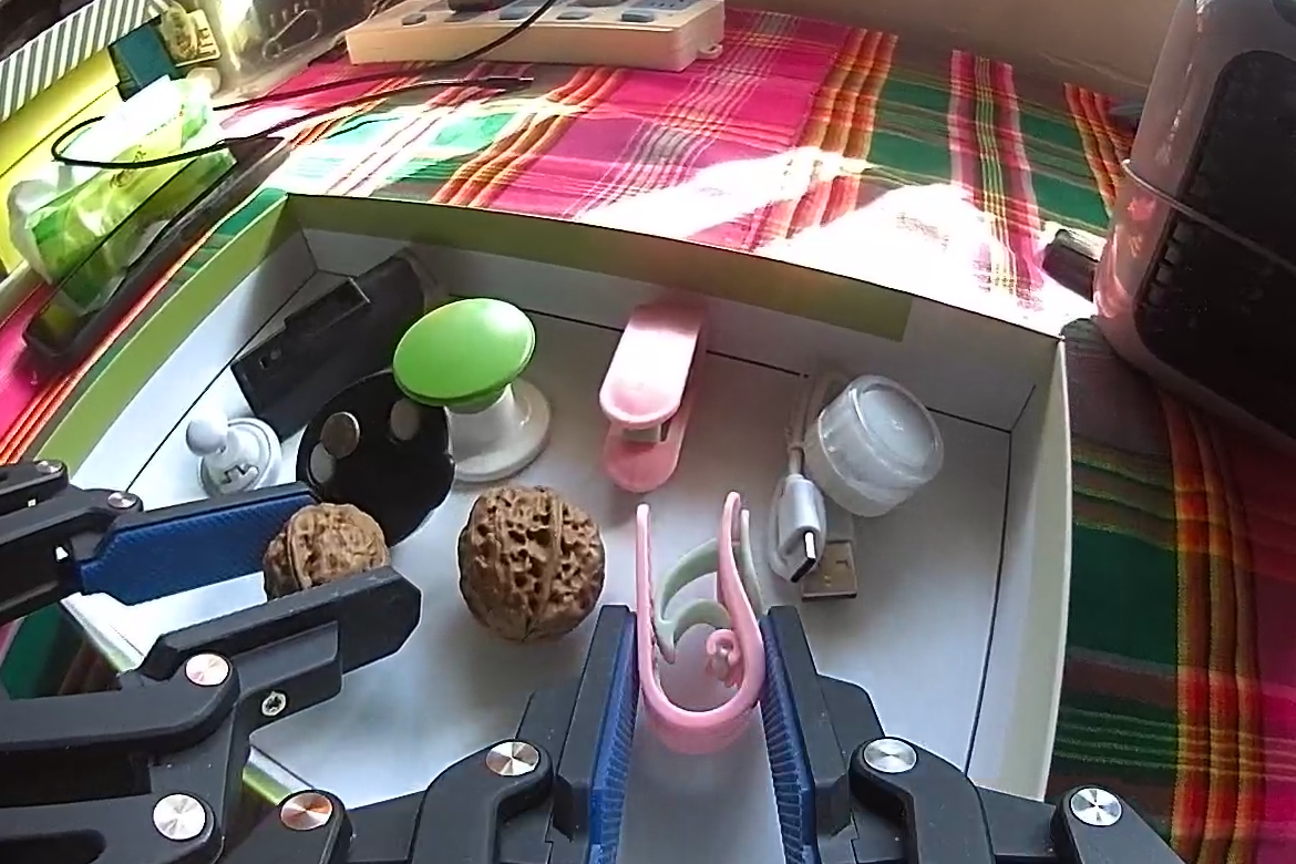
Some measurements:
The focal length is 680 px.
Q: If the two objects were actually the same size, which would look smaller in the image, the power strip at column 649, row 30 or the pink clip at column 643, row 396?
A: The power strip
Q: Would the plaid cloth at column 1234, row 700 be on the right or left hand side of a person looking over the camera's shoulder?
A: Right
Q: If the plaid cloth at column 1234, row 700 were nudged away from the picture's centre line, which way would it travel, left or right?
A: Right
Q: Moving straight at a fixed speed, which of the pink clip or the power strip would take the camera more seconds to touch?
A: The power strip
